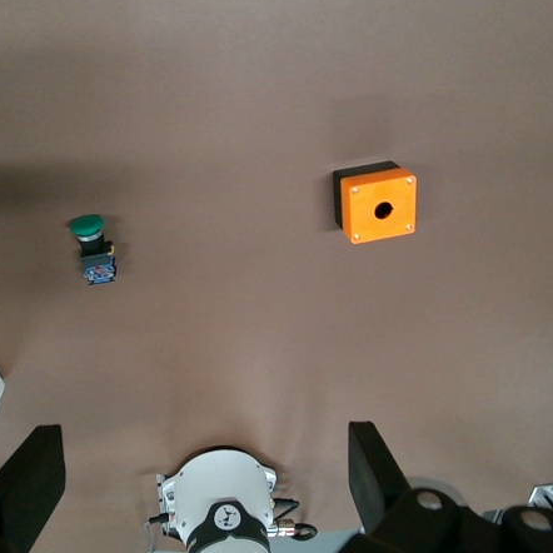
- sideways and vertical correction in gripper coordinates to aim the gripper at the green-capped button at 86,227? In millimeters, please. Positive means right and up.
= [-157, 46]
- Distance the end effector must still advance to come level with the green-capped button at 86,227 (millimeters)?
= 396
